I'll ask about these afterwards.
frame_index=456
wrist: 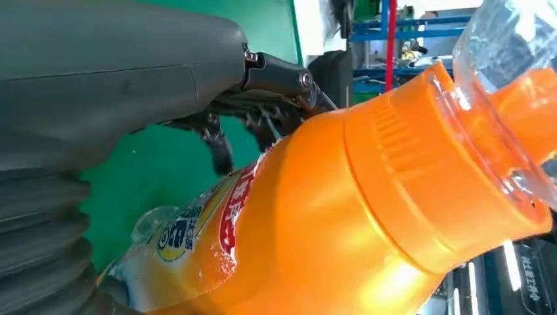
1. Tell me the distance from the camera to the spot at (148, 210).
Maybe 35 centimeters.
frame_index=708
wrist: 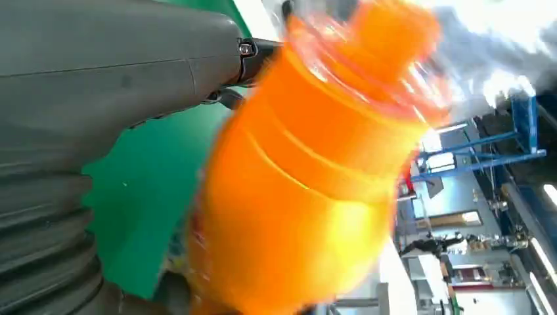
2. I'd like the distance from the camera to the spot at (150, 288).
Maybe 32 centimeters.
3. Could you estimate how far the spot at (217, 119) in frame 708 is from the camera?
The depth is 53 centimeters.
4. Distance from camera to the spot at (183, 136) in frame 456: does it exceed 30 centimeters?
Yep
